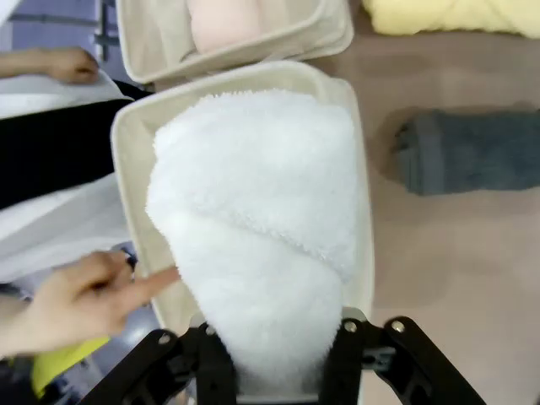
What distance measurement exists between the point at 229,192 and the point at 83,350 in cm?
170.8

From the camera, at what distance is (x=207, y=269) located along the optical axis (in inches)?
3.74

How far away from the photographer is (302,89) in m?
0.209

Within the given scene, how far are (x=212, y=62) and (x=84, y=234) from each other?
35.6 centimetres

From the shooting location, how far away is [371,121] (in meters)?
0.307

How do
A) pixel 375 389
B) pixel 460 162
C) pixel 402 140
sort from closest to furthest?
pixel 460 162 → pixel 402 140 → pixel 375 389

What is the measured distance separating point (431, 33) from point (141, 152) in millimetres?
335

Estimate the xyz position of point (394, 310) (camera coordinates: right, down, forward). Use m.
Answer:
(0.159, 0.132, 0.352)

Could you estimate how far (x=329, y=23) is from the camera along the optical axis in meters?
0.227

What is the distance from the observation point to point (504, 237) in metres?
0.276

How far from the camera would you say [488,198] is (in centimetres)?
27.5

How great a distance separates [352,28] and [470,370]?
0.476 meters

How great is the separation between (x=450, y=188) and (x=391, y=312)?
19.1 cm

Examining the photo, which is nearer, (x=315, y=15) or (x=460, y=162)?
(x=315, y=15)

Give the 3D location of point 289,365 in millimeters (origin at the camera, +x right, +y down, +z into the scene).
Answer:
(7, 54, 94)

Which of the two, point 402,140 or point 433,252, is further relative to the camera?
point 433,252

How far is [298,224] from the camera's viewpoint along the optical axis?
95mm

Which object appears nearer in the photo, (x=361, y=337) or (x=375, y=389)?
(x=361, y=337)

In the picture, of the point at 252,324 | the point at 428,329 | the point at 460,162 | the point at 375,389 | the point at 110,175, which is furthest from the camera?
the point at 110,175

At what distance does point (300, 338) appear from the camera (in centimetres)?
9.4

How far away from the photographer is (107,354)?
1.973 metres

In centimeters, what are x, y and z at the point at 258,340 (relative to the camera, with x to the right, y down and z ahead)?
(-0.4, 4.4, 9.4)

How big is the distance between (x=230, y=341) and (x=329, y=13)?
0.780 ft
